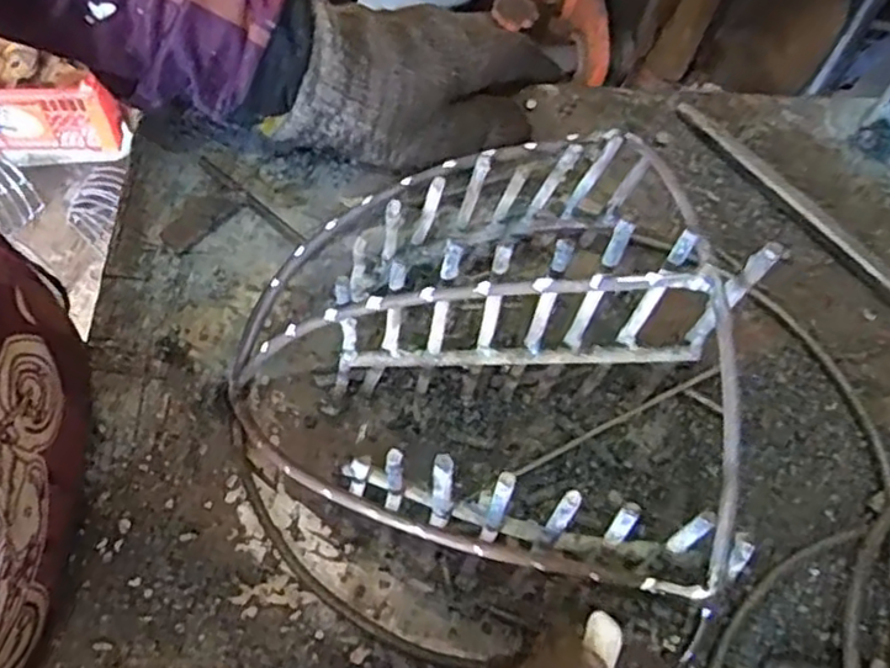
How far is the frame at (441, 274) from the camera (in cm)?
31.5
